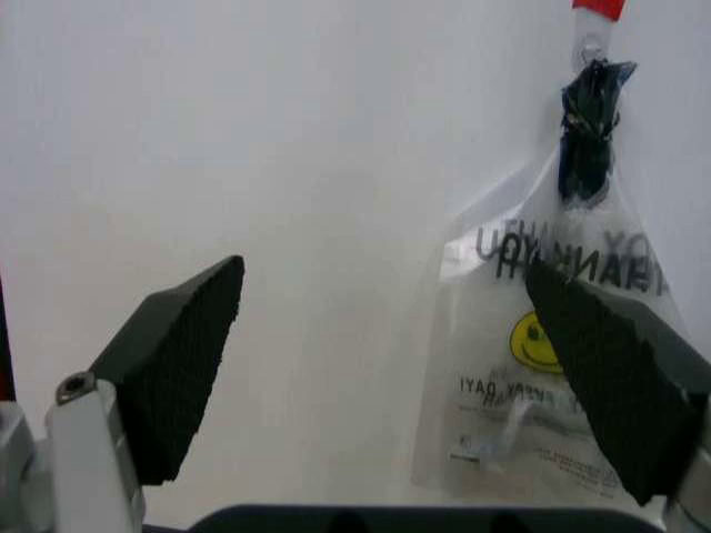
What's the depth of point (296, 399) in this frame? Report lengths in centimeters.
about 53.0 cm
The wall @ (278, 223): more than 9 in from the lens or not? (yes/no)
yes
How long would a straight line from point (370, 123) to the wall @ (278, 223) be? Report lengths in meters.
about 0.156 m
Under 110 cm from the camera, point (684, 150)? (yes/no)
yes
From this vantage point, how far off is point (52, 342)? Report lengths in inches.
about 20.9 in
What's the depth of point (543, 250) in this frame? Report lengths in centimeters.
about 45.2 cm
